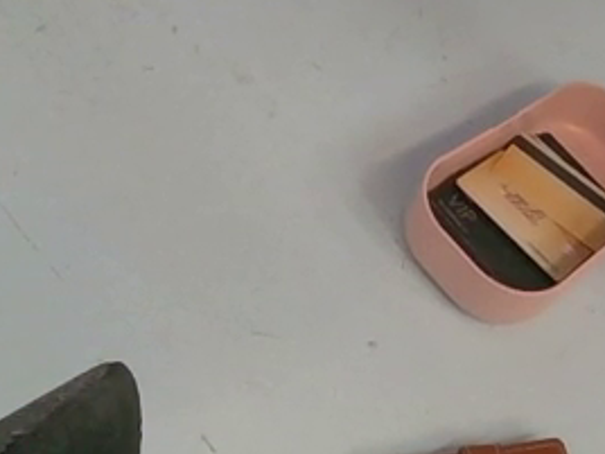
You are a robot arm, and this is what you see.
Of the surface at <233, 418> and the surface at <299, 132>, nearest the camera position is the surface at <233, 418>.
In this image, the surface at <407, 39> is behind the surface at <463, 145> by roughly nine centimetres.
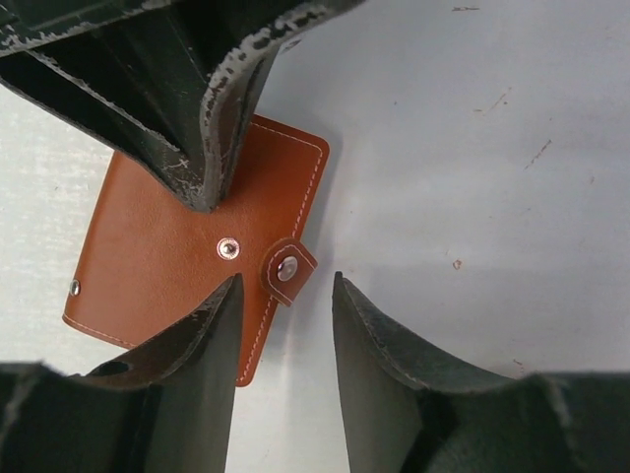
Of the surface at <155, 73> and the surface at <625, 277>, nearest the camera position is the surface at <155, 73>.
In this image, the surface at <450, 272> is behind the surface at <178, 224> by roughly three centimetres.
